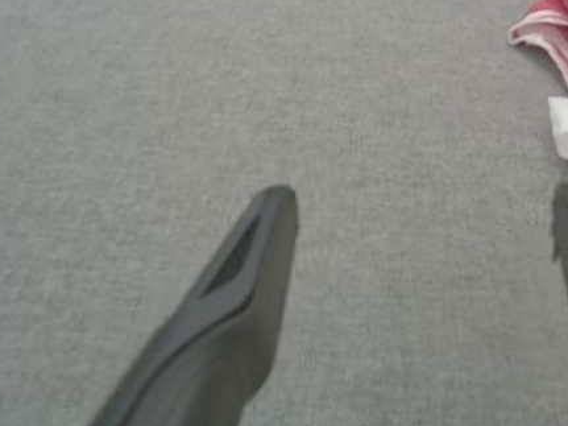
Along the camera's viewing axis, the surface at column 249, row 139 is 21 cm out.
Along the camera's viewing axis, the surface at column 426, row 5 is 28 cm out.
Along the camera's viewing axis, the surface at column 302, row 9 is 28 cm out.
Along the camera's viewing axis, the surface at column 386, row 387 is 15 cm out.
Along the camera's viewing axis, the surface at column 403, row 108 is 22 cm out.
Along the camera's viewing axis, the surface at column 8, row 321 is 17 cm out.
